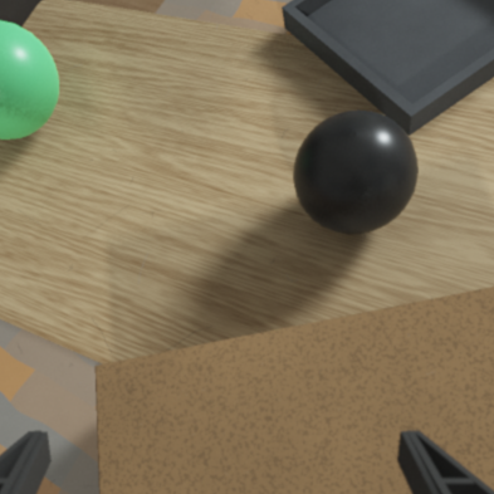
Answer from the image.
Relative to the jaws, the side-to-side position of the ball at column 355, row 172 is 0.06 m to the right.
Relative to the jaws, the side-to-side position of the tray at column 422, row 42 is 0.11 m to the right.
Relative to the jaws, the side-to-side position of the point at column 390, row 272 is 0.08 m to the right.
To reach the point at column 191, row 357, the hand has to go left.
